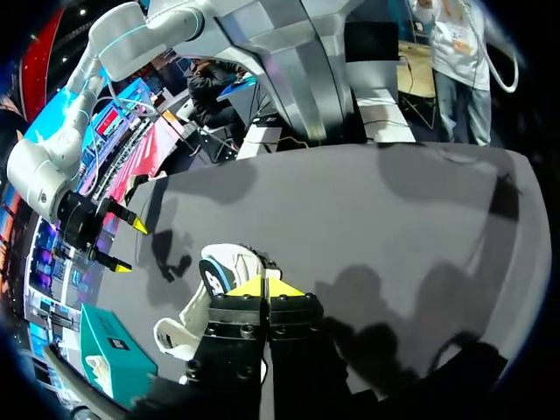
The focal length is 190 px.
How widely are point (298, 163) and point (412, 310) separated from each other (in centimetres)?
36.2

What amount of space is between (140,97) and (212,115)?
1.37 meters

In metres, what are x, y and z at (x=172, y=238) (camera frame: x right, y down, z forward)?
(-0.279, 0.080, 0.455)

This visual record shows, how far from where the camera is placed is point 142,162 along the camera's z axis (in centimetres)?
184.6

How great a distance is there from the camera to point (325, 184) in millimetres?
346

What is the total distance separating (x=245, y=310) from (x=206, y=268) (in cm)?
17.3

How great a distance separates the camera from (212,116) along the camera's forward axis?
135.0 centimetres

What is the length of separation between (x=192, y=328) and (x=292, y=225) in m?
0.24

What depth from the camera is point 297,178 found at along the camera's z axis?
0.38 metres

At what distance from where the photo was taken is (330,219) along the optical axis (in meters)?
0.31

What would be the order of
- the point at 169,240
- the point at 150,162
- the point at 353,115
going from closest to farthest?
the point at 169,240 → the point at 353,115 → the point at 150,162

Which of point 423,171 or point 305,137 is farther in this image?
point 305,137

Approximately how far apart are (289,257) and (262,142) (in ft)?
2.34

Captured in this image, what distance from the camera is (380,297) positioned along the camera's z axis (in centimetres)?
21.3

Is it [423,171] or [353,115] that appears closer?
[423,171]

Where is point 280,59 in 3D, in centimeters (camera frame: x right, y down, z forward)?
(2.1, -46.2, 43.5)

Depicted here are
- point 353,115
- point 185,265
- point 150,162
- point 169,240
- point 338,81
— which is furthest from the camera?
point 150,162

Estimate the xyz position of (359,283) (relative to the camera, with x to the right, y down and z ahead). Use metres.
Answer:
(0.126, 0.110, 0.237)

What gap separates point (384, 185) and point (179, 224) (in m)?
0.51

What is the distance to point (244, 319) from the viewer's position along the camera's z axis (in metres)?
0.07

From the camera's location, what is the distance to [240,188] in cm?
43.6

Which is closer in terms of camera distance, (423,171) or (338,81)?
(423,171)

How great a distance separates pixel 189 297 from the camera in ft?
1.11
